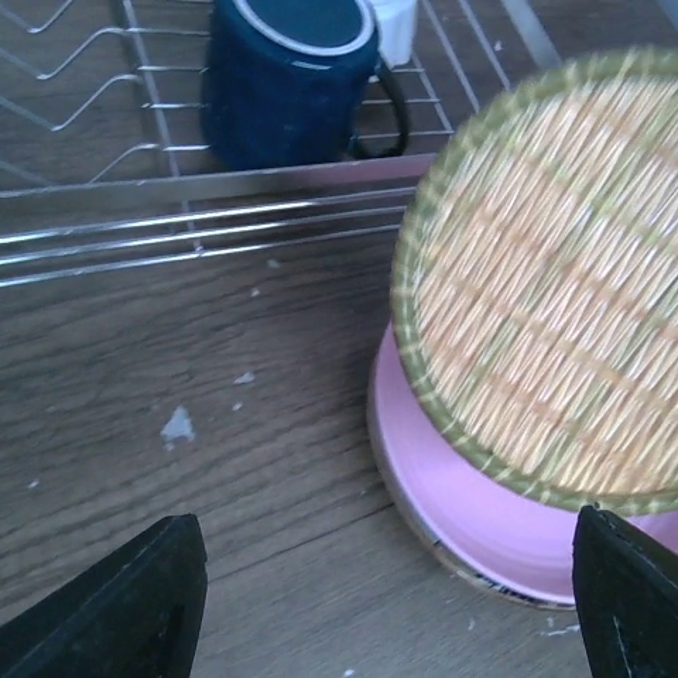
Input: Is the pixel column number of the pink plate at (x=507, y=536) lower than that of the image's centre column?
Output: no
Input: Which answer, left or right, is the true side of the gripper where the dark blue ceramic mug sits in the camera view?
Output: left
